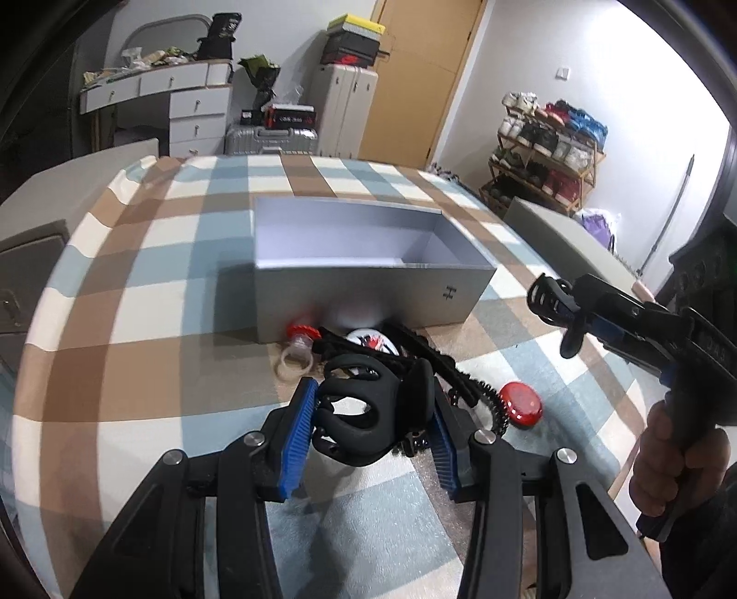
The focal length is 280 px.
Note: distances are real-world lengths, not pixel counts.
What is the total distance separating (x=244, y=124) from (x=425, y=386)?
1594 mm

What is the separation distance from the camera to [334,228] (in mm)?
248

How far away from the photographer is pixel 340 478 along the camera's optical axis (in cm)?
13.7

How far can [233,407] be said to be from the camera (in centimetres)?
14.9

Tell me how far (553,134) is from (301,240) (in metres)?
1.630

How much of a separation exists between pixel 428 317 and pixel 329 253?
112 mm

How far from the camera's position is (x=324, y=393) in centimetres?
11.0

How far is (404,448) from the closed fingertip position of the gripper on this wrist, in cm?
5.7

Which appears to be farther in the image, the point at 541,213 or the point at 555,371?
the point at 541,213

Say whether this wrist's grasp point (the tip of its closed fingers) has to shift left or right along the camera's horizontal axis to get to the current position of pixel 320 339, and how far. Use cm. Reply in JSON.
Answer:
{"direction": "left", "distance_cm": 3.1}

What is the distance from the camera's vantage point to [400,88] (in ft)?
5.600

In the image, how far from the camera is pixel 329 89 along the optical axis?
1.194m

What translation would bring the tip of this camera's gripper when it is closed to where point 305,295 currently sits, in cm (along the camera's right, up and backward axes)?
(-3.8, 4.7, -3.8)

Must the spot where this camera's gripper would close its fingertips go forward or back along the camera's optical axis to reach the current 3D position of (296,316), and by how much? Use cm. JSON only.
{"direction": "forward", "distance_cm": 4.9}

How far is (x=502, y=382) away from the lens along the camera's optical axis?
0.708 ft

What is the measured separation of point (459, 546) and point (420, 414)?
4.26 inches

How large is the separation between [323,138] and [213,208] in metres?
1.428

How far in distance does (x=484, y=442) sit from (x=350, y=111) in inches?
69.36

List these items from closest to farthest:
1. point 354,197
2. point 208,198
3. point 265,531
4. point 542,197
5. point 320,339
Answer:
point 265,531 < point 320,339 < point 208,198 < point 354,197 < point 542,197

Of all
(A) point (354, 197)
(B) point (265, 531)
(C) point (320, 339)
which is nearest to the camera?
(B) point (265, 531)

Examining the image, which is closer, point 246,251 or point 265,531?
point 265,531

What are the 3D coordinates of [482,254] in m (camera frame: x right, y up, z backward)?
(0.097, 0.052, -0.226)

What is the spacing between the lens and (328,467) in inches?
5.51

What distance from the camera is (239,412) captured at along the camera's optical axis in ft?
0.485

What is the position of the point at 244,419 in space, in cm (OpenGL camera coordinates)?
(-7.3, -6.1, -14.6)

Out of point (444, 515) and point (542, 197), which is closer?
point (444, 515)

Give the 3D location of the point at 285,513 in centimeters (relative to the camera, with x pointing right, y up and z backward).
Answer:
(-4.3, -10.2, -11.5)
